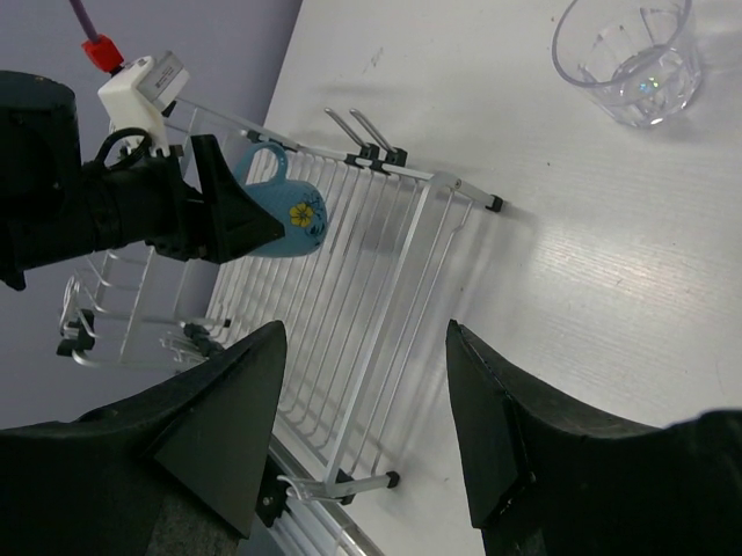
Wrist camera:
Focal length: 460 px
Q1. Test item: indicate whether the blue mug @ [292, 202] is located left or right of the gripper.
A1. left

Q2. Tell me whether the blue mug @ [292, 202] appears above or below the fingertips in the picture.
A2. above

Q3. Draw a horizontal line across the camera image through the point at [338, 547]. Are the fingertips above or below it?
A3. above

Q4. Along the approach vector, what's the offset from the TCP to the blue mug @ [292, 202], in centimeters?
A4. 26.2 centimeters

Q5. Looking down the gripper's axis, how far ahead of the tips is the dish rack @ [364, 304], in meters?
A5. 0.238 meters

